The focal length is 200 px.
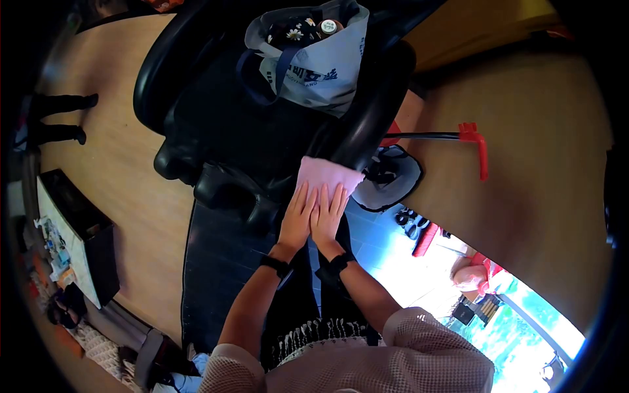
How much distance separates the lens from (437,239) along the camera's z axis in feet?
4.32

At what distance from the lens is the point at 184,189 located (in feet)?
3.38

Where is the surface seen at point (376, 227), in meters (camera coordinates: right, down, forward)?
(0.389, 0.192, 1.205)

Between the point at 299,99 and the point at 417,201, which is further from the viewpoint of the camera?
the point at 417,201

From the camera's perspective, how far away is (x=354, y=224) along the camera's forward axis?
3.753 ft

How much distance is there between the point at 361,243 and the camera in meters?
1.21

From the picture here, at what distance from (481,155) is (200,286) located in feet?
5.52

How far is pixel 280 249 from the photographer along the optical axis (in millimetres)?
438

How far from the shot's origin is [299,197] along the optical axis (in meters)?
0.47

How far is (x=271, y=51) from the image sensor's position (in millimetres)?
346

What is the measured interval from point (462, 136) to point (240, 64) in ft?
1.77

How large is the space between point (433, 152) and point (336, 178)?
832 mm

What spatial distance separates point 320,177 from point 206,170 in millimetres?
453

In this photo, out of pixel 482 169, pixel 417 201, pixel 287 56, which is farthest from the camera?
pixel 417 201

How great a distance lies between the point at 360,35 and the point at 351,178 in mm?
327

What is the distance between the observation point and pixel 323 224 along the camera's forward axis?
476 mm

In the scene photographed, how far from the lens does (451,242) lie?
1356 millimetres

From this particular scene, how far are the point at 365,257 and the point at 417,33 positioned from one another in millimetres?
1346

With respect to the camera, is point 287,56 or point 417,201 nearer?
point 287,56

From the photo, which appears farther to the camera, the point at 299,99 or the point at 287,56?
the point at 299,99

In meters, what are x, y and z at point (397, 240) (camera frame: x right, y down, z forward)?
(0.573, 0.298, 1.279)

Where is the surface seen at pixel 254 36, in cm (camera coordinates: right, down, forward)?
(-14.4, -38.5, 35.4)

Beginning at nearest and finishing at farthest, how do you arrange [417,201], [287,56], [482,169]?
[287,56], [482,169], [417,201]
